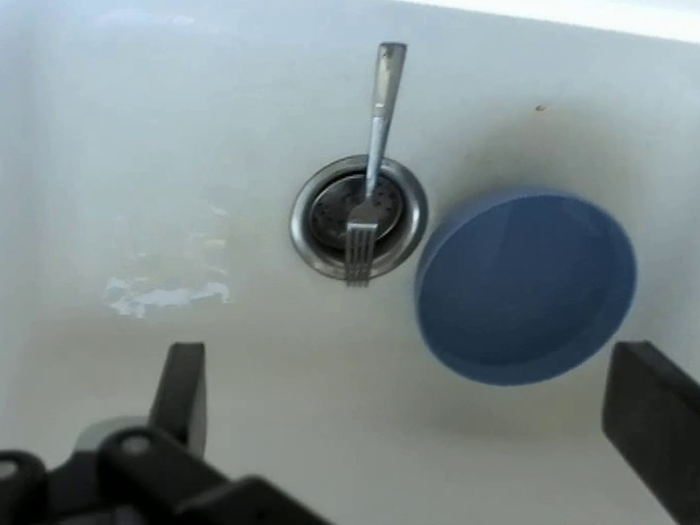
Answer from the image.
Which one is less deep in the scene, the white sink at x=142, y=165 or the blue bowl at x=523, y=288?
The white sink.
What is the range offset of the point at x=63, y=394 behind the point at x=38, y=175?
8.6 cm.
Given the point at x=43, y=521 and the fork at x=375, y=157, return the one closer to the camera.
The point at x=43, y=521.
